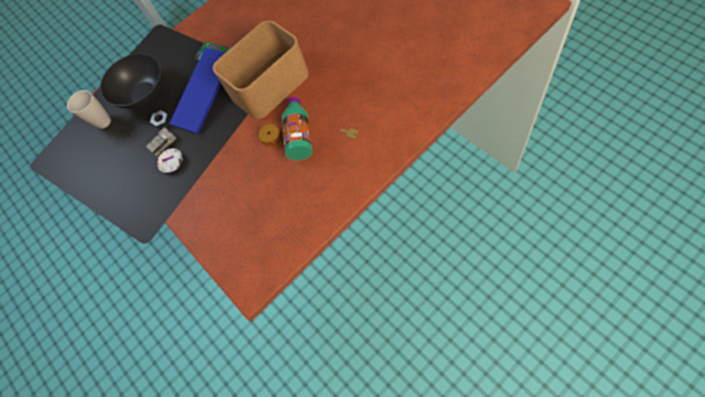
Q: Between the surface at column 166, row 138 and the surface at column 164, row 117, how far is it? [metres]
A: 0.064
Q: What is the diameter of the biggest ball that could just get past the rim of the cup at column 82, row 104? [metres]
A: 0.061
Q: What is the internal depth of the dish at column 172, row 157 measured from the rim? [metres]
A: 0.010
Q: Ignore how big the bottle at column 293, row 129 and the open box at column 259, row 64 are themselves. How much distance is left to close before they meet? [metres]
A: 0.036
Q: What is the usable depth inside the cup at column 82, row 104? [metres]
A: 0.084
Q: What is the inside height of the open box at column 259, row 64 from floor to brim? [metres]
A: 0.107
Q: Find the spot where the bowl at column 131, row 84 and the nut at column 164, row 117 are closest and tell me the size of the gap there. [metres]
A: 0.032
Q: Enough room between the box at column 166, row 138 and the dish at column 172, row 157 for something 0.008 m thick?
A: Yes.
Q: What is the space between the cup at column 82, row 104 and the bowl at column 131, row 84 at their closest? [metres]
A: 0.013
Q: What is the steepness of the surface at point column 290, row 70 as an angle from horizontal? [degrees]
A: 90
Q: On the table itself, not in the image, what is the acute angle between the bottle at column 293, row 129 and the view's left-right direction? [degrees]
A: 82
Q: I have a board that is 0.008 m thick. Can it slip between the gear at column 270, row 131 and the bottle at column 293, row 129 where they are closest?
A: Yes.
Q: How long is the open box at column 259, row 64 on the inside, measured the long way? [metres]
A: 0.178
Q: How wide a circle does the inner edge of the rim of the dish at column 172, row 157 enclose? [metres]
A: 0.058
